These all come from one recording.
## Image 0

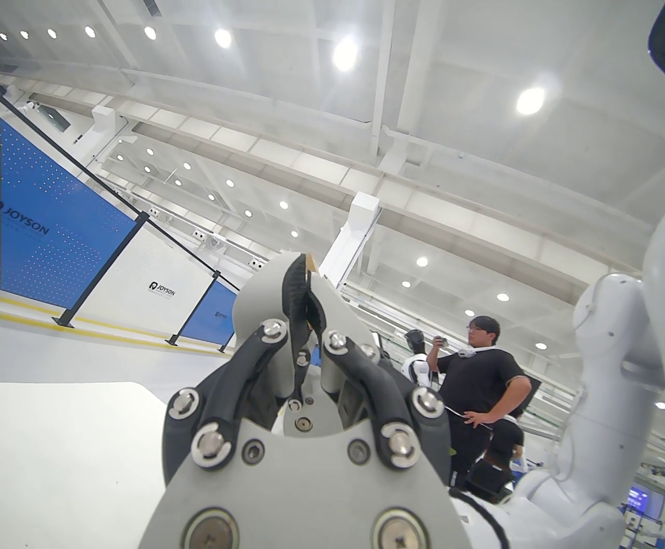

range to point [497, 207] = 7.01 m
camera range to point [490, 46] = 4.26 m
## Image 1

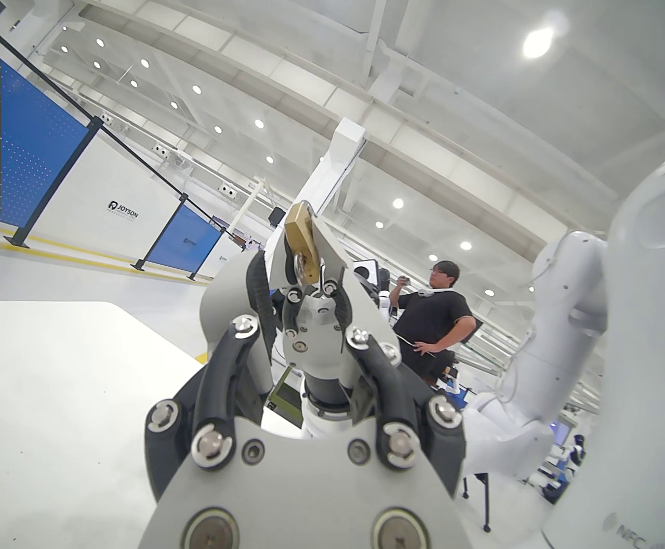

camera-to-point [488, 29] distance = 4.43 m
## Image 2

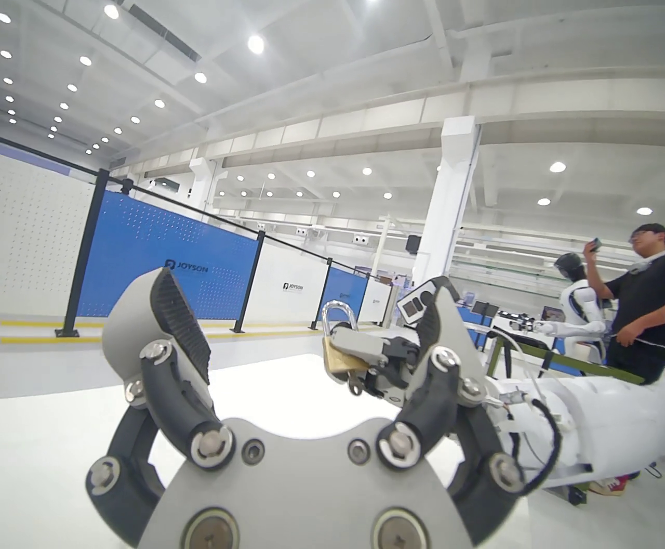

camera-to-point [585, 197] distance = 6.60 m
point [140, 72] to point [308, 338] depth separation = 4.94 m
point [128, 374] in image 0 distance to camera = 1.87 m
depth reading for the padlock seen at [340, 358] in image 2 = 0.23 m
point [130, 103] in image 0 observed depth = 9.42 m
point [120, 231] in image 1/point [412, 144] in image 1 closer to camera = Point [120, 231] in image 1
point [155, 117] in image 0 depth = 9.23 m
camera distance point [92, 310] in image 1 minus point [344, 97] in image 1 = -6.32 m
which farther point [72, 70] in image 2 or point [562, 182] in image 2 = Point [72, 70] in image 2
